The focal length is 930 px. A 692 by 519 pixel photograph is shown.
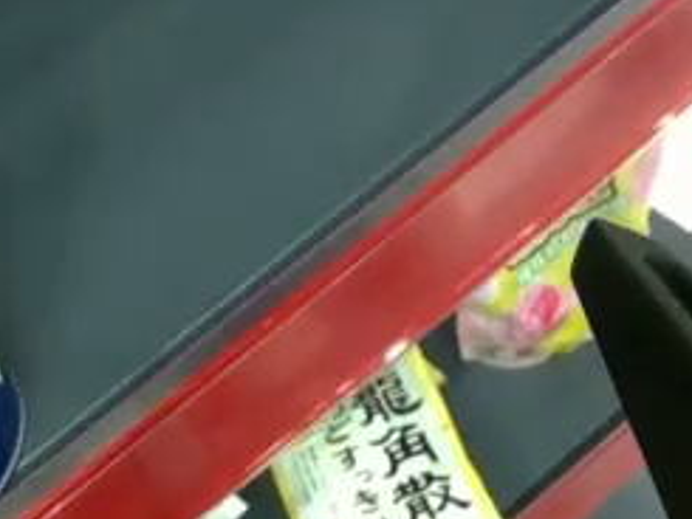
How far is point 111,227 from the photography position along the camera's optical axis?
0.943ft

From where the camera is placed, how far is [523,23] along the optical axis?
0.295 metres

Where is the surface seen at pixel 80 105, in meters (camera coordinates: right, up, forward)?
(-0.094, 0.055, 0.321)

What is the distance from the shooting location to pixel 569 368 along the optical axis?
69.0 cm

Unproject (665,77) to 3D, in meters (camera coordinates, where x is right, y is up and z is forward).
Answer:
(0.094, 0.055, 0.309)

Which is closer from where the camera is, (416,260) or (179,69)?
(416,260)

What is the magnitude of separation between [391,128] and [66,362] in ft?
0.388

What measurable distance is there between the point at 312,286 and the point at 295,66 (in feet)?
0.269

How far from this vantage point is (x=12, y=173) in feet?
1.020

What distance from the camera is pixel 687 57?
1.021 feet

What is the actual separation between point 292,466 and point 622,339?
21.65 inches

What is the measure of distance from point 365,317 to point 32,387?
0.329 feet

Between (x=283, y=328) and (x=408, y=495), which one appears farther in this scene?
(x=408, y=495)

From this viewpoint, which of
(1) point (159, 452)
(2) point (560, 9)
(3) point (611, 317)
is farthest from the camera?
(2) point (560, 9)

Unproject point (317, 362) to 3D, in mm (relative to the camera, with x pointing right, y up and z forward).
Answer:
(-9, -31, 276)

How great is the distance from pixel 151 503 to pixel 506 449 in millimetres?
439

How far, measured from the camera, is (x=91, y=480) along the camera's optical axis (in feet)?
0.819

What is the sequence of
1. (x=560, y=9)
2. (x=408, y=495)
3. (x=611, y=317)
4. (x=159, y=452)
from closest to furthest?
(x=611, y=317) → (x=159, y=452) → (x=560, y=9) → (x=408, y=495)

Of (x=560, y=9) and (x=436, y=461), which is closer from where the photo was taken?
(x=560, y=9)

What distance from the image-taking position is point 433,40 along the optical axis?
0.983 feet

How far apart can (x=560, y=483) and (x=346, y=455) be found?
0.141 meters

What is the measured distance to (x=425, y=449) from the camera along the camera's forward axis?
0.644 m

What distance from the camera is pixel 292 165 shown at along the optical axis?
0.284m
